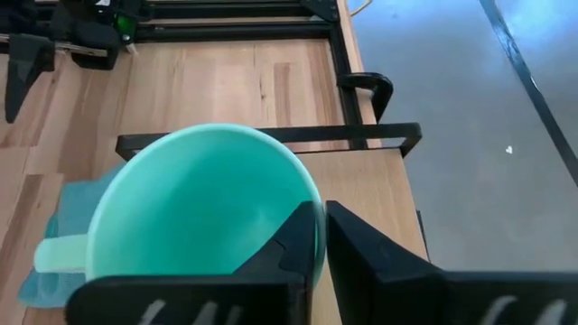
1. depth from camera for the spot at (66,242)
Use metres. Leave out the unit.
0.112
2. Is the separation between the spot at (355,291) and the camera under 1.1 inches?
No.
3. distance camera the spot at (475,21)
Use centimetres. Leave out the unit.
192.4
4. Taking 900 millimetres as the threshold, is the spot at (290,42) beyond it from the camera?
No.
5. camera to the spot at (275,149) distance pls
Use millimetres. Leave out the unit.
108
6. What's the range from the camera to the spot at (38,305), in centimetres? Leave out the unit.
29.0
